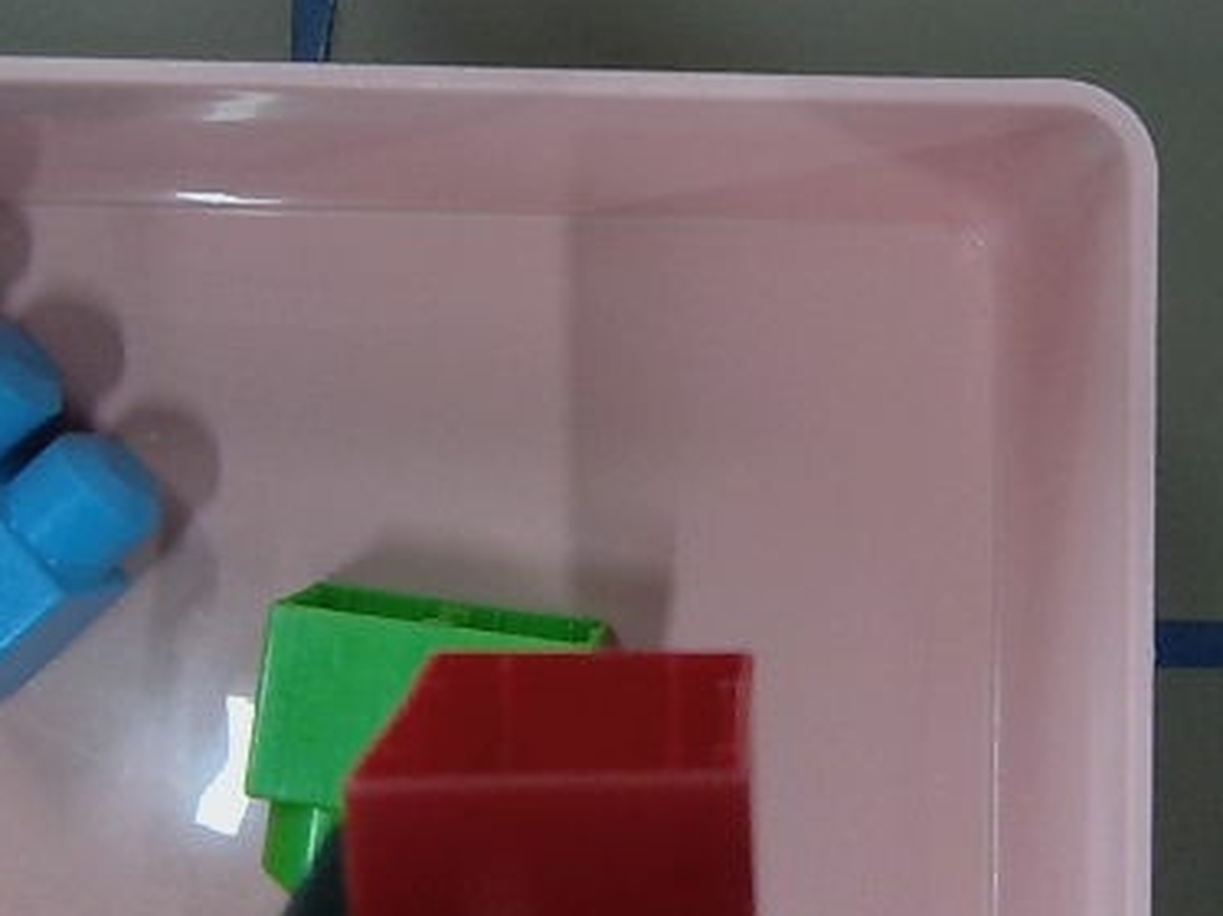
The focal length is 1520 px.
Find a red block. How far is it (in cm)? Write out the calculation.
Location: (554, 875)
Edges: (348, 868), (750, 868)
Size in pixels = 750 - 348 = 402 px
True size ≈ 3.2 cm
Depth = focal length · true size / size in pixels = 1520 · 3.2 / 402 = 12.1 cm
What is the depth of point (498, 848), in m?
0.121
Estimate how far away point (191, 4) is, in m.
0.340
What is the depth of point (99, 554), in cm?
30.7
